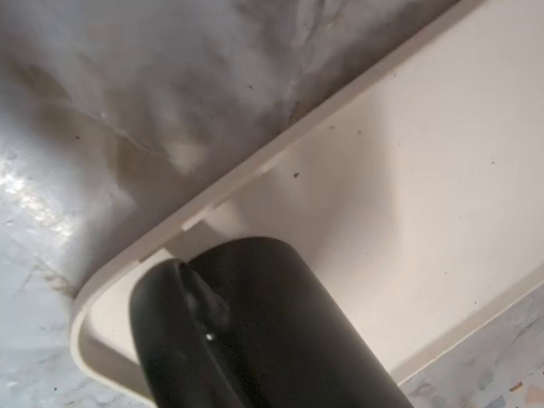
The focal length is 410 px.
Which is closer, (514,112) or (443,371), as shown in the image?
(514,112)

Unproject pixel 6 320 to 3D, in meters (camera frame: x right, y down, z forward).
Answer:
(-0.092, 0.038, 0.131)

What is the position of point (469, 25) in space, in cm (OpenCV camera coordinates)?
(6.7, -5.6, 15.5)

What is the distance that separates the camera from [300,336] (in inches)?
4.94

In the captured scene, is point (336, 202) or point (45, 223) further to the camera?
point (336, 202)

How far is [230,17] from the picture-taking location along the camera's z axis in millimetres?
115

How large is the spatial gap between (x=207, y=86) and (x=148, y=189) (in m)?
0.04

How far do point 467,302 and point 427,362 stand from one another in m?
0.06

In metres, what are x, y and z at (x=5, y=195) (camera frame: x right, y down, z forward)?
(-0.075, -0.002, 0.109)

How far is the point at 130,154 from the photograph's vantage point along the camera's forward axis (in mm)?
121

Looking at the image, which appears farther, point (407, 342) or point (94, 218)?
point (407, 342)

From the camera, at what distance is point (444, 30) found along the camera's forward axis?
142 millimetres

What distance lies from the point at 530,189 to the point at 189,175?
0.21 metres

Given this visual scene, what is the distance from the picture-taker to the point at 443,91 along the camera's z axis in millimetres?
170

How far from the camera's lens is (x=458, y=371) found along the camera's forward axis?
463 mm

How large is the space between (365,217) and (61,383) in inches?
5.94

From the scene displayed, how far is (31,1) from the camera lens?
90 mm

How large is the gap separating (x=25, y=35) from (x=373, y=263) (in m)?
0.18

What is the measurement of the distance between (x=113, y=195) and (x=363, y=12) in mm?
93

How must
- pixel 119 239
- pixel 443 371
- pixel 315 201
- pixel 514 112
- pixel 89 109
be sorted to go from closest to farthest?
1. pixel 89 109
2. pixel 119 239
3. pixel 315 201
4. pixel 514 112
5. pixel 443 371

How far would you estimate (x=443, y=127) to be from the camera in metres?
0.18

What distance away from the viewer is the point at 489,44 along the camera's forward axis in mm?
166

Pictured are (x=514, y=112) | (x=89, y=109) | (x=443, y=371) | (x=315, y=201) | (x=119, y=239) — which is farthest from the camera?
(x=443, y=371)
